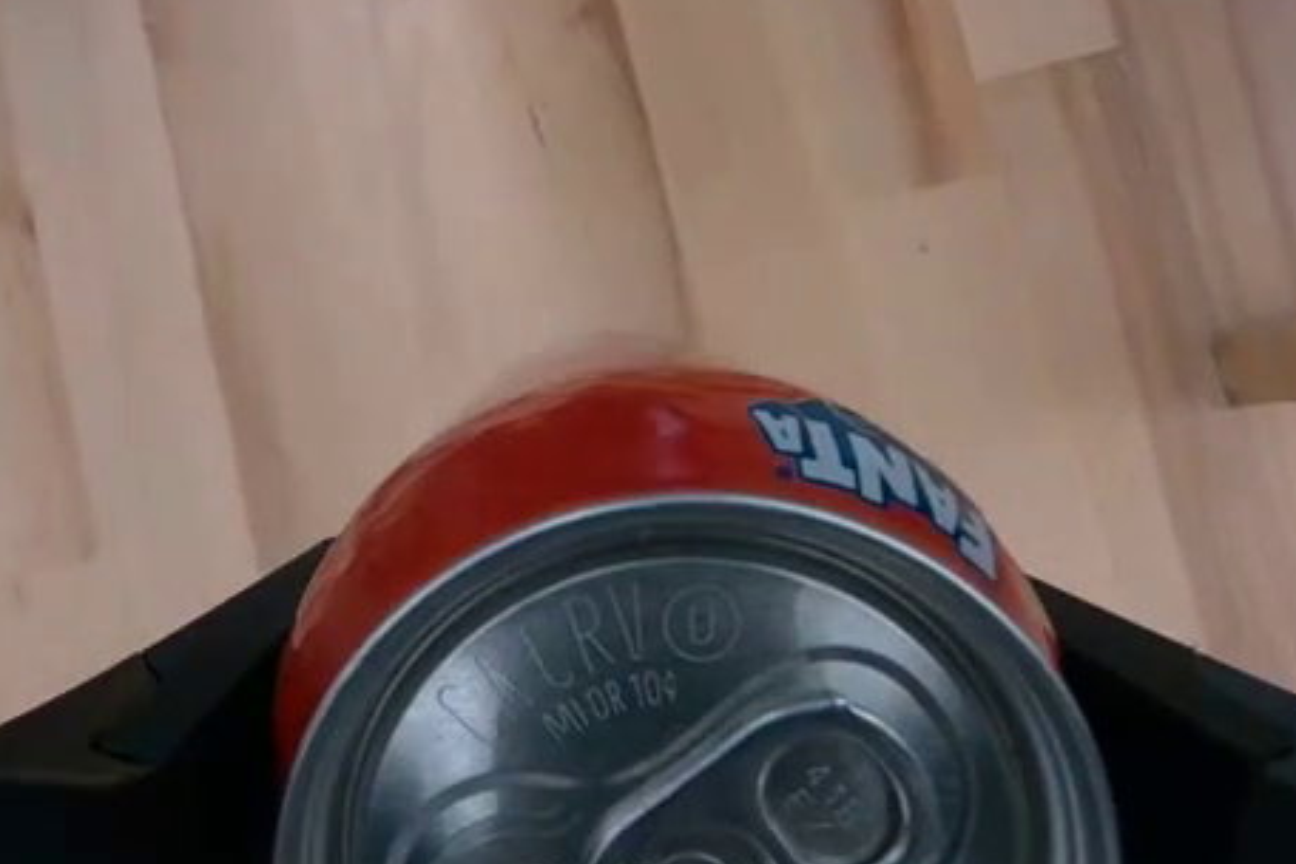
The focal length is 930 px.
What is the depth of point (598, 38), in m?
0.266
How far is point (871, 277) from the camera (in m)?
0.258
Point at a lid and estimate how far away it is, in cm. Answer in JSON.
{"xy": [694, 720], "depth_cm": 6.2}
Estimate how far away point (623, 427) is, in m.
0.071
